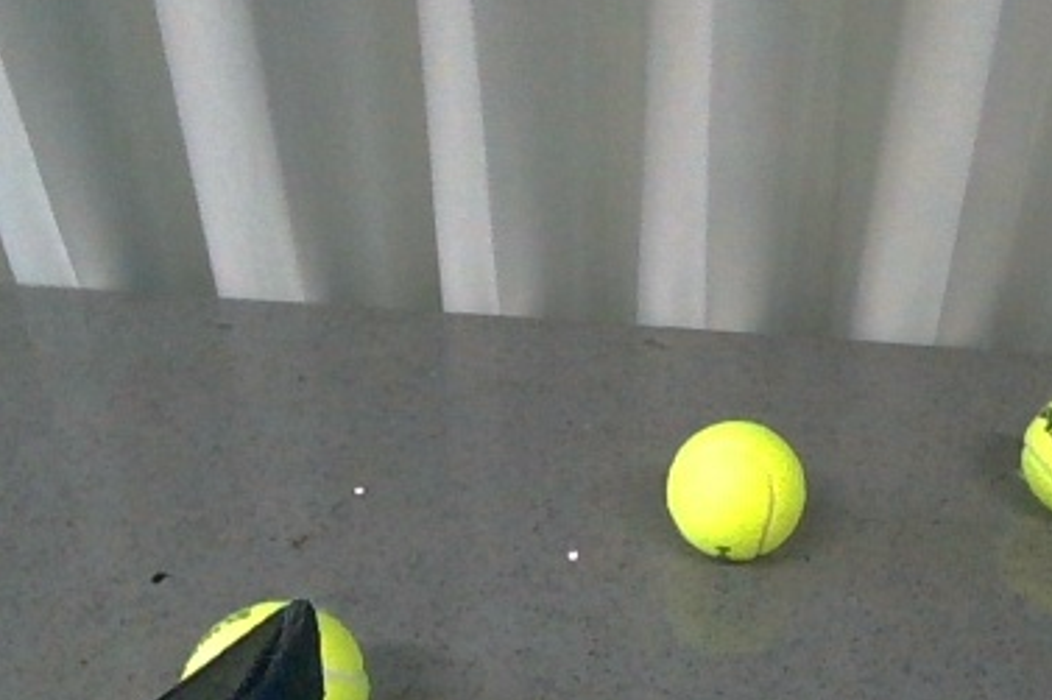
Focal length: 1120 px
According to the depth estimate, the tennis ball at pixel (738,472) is 21 inches from the camera.
